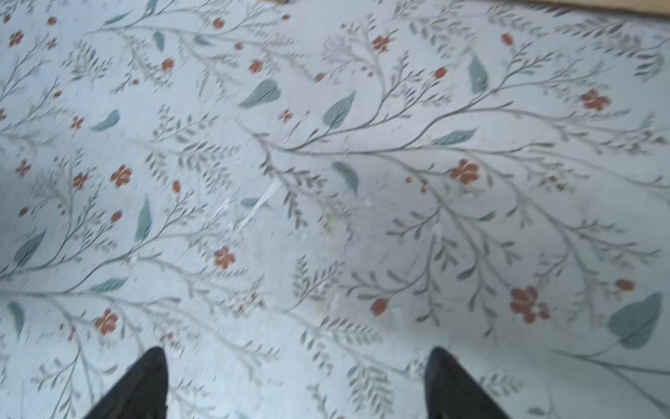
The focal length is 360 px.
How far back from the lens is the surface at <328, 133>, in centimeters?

about 25.0 centimeters

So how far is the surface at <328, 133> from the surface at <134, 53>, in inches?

about 7.3 inches

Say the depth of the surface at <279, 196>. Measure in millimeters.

about 244 millimeters

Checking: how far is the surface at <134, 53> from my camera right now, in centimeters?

about 28.1 centimeters

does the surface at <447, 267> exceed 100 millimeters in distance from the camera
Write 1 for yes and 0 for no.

1

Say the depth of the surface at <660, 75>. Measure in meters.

about 0.237 meters

